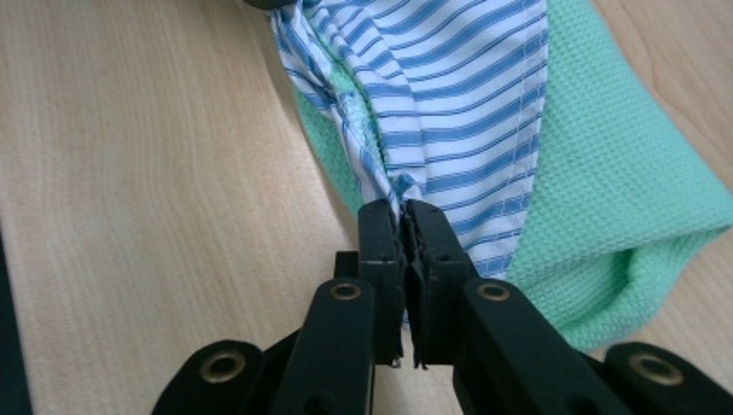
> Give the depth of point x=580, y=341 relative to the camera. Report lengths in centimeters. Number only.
12.1
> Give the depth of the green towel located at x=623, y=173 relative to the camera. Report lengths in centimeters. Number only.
12.9
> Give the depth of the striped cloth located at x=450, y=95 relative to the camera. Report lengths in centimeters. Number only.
12.6
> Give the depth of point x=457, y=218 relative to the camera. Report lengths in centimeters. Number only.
10.7
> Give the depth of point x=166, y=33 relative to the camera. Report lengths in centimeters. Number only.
13.8
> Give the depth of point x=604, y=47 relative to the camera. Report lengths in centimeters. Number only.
14.1
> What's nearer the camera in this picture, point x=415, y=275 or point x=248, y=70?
point x=415, y=275
